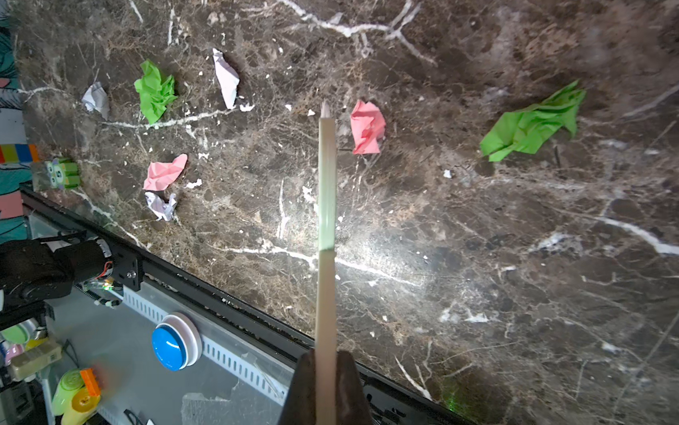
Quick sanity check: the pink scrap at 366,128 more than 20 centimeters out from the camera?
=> yes
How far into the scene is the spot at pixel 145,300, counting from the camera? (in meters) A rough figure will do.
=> 0.46 meters
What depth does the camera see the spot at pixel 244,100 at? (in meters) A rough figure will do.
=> 0.31 meters
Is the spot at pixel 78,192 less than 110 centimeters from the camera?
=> yes
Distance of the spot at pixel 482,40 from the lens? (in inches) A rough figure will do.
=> 9 inches
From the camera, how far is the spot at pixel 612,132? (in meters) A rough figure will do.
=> 0.21 meters
